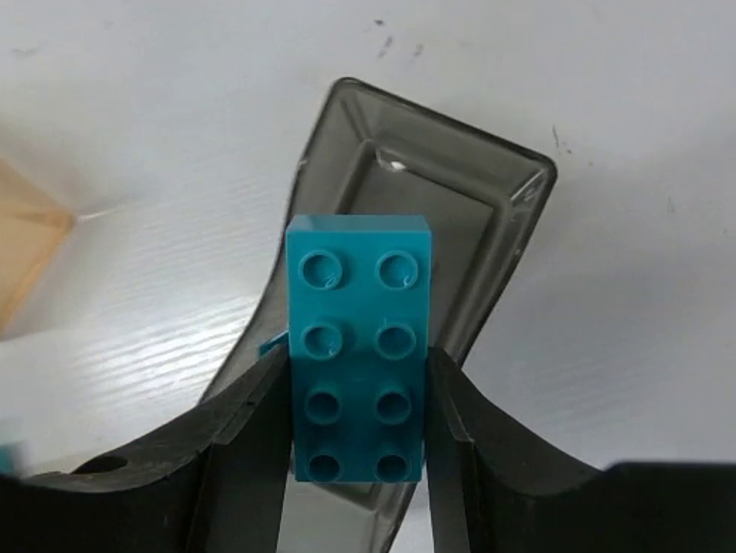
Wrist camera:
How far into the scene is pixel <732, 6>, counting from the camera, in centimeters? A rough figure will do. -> About 24cm
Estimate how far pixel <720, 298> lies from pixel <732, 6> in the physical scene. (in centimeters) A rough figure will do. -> About 12cm
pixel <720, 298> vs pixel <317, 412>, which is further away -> Pixel <720, 298>
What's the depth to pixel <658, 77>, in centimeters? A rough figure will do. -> About 24cm
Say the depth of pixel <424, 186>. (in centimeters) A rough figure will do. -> About 25cm
